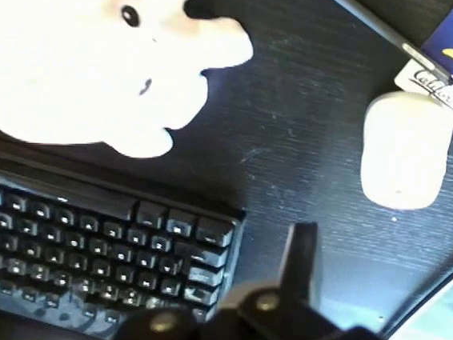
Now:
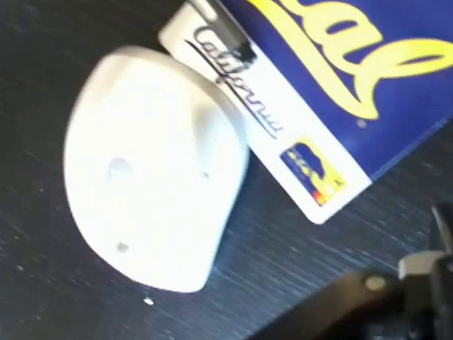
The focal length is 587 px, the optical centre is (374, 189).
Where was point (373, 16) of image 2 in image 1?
out of view
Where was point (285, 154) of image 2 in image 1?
out of view
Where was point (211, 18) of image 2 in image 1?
[431, 68]
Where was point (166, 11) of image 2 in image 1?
[398, 67]
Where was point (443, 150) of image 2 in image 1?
out of view
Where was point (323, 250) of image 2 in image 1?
out of view
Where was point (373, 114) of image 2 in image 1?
out of view
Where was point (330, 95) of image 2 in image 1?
out of view
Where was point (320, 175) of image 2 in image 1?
out of view
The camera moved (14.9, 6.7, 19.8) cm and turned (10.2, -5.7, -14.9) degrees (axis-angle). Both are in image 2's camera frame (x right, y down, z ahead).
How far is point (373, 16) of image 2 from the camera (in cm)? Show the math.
In image 1: out of view, so can't triangulate
Depth by eye ≈ 20.1 cm
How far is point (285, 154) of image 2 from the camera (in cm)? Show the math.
In image 1: out of view, so can't triangulate
Depth by eye ≈ 22.7 cm
